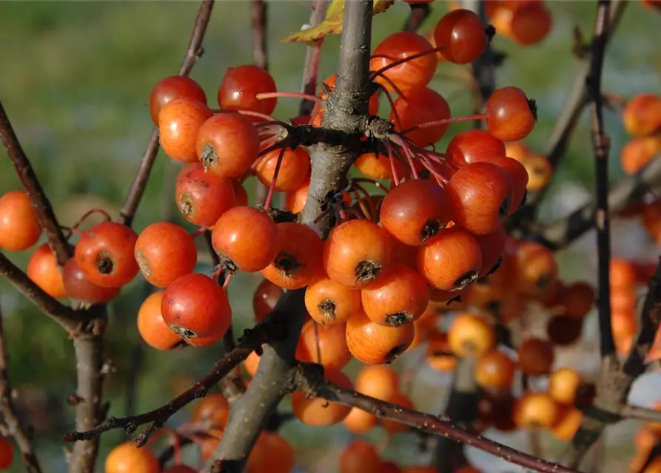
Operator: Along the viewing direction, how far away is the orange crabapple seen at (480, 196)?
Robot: 21 cm.
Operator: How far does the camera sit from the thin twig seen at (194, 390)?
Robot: 22 cm.
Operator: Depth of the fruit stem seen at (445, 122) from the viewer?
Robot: 23 cm.
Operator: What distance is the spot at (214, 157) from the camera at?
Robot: 21 cm.
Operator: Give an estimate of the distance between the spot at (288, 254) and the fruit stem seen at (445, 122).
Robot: 4 cm.
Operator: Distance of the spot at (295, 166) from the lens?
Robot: 23 cm.
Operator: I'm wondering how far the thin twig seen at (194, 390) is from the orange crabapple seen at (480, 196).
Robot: 7 cm.
